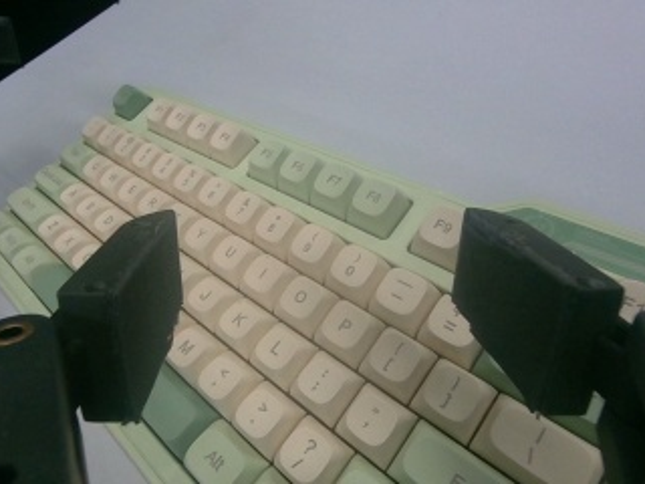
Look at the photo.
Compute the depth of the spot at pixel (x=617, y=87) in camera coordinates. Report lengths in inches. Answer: 8.9 inches or so.
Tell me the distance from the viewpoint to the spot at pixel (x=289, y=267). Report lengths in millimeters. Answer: Looks like 163 millimeters.
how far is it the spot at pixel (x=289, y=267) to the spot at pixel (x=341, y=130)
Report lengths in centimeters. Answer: ~11.7 centimeters
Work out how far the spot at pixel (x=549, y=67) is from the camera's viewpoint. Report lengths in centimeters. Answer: Around 24.5 centimeters.
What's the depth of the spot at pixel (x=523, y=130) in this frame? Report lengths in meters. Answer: It's roughly 0.222 meters from the lens.
